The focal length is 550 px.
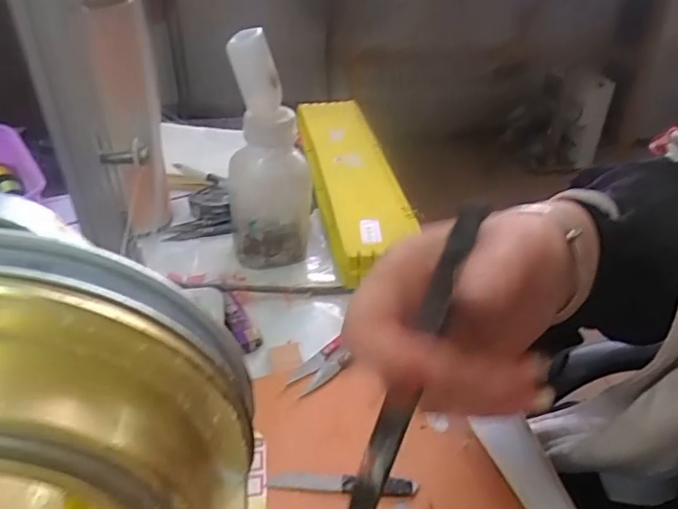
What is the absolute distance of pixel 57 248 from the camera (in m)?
0.12

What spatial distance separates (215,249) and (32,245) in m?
0.36

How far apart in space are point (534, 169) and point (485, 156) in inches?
7.45

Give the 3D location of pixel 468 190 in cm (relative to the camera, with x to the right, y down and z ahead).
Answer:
(48.2, -23.7, 203.3)

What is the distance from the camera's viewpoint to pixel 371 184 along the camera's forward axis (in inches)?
21.11

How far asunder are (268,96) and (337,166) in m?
0.17

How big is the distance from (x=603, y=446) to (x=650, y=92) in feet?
6.80

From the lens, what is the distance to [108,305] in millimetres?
119

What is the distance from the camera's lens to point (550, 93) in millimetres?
2019

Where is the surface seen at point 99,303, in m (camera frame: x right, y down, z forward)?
(-0.052, 0.011, 0.118)

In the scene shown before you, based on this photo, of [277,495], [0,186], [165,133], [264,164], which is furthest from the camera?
[165,133]

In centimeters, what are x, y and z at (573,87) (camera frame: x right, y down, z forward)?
(85.2, -60.7, 198.7)

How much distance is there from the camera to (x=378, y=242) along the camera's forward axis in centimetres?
43.7

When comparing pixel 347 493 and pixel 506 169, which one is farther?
pixel 506 169

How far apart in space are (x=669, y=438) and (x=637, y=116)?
81.79 inches

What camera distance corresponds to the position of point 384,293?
0.22 meters

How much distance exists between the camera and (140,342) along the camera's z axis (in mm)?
122

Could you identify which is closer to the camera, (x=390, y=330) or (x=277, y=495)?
(x=390, y=330)

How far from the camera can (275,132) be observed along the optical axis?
0.40 meters

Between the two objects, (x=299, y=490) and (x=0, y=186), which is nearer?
(x=299, y=490)

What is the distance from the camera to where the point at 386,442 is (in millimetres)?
196

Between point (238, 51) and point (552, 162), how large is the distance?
1906mm

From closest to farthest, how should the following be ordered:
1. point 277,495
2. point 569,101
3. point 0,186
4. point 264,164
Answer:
point 277,495
point 264,164
point 0,186
point 569,101
